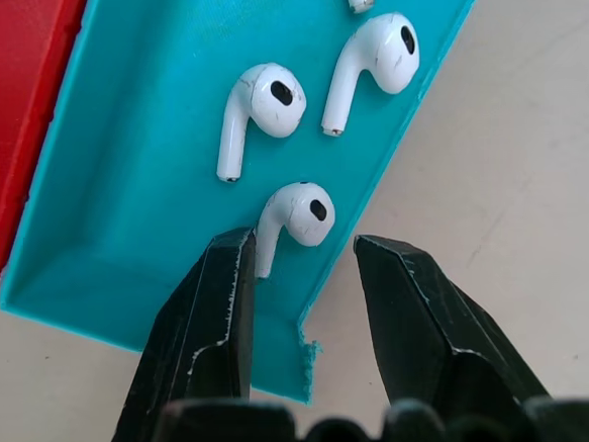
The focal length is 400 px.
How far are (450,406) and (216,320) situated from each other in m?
0.040

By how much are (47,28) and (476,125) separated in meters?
0.104

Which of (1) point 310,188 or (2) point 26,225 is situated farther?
(1) point 310,188

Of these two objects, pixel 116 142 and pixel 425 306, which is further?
pixel 116 142

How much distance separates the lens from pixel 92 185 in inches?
3.80

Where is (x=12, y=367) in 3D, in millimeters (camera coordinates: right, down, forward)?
(-83, 43, 113)

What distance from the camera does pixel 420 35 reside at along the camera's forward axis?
102 mm

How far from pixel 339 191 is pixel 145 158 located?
53 mm

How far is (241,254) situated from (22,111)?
56 mm

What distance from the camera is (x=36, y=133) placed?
0.245 feet

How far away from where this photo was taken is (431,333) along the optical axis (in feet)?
0.216

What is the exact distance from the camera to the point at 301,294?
11.7 cm

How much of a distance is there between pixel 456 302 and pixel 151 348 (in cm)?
5.1

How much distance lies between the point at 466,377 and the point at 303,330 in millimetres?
62

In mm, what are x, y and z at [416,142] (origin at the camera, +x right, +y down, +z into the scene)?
(33, -21, 109)

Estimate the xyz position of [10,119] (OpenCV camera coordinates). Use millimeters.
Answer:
(-61, -22, 82)

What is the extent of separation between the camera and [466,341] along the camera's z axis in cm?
6.3

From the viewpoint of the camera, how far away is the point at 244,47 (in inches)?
3.89

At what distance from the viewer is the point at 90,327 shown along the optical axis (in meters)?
0.083

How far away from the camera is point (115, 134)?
0.097 metres

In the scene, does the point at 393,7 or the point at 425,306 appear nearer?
the point at 425,306
